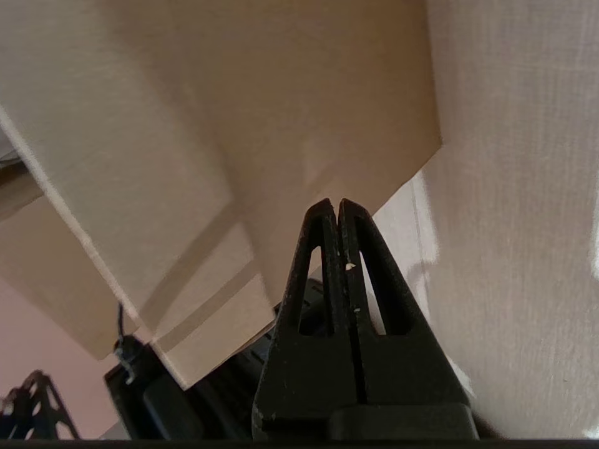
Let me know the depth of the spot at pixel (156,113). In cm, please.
I'd estimate 10.8 centimeters.
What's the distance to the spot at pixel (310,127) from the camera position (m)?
Its depth is about 0.142 meters.
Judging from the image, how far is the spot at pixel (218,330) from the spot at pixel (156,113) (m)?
approx 0.077 meters
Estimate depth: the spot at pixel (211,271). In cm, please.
Maybe 13.2 centimeters.
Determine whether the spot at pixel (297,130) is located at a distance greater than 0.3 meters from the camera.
no
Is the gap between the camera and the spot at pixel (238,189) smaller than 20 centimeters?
yes
